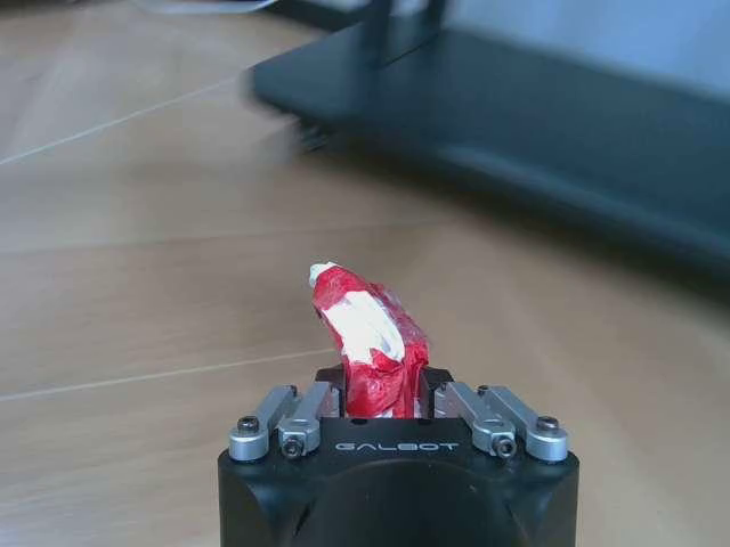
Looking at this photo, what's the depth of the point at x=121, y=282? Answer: roughly 30.8 centimeters
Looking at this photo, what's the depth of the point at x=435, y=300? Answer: roughly 33.6 centimeters
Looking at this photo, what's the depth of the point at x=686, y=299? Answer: roughly 36.7 centimeters
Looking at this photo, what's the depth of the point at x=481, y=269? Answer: roughly 37.1 centimeters
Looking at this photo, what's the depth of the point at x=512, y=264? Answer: roughly 38.0 centimeters
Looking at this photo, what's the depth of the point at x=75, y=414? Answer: roughly 23.4 centimeters
